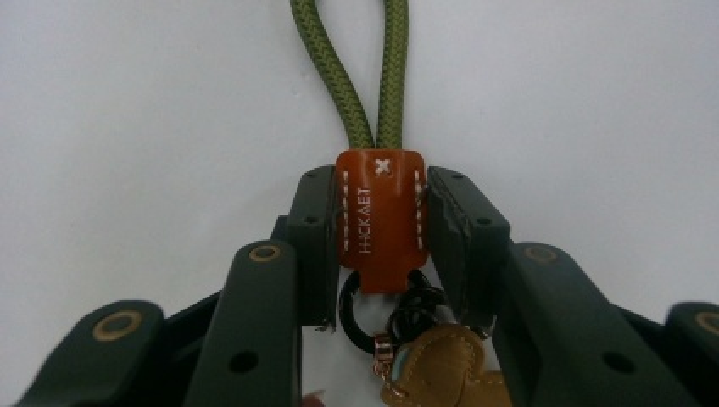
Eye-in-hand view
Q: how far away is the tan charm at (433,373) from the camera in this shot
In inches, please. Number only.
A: 3.8
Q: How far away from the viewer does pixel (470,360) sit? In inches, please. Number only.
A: 3.7
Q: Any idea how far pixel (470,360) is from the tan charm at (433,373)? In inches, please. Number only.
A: 0.4
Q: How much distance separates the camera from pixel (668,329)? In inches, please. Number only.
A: 2.4
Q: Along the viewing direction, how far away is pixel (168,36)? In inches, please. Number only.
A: 4.4
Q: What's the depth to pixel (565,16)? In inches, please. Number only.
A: 4.4
